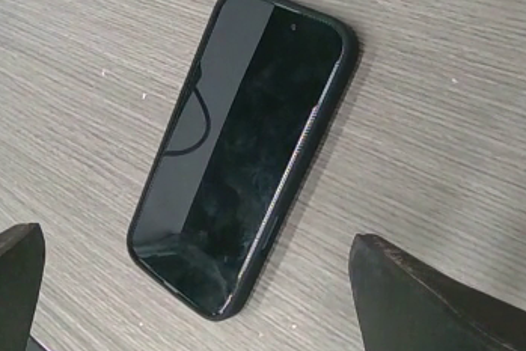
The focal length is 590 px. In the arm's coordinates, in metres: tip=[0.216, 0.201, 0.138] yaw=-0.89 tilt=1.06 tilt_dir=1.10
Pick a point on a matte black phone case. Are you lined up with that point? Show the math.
Matte black phone case: pixel (259, 250)
Going straight down, the gripper lands at: (368, 230)
Offset right in the image ≈ -0.047 m
Offset up in the image ≈ -0.011 m
Image right, in the arm's axes = (cos(yaw), sin(yaw)) = (cos(-0.89), sin(-0.89)) = (0.629, -0.777)
Image up, in the arm's axes = (-sin(yaw), cos(yaw)) = (0.777, 0.629)
Move = offset right · image right + offset up · image up = -0.047 · (0.629, -0.777) + (-0.011) · (0.777, 0.629) = (-0.038, 0.030) m
Target = tip + move = (0.216, 0.201) + (-0.038, 0.030) = (0.178, 0.231) m
Distance to move = √((-0.038)² + 0.030²) = 0.048 m
Lined up (within 0.02 m)? 0.048 ≥ 0.02, so no
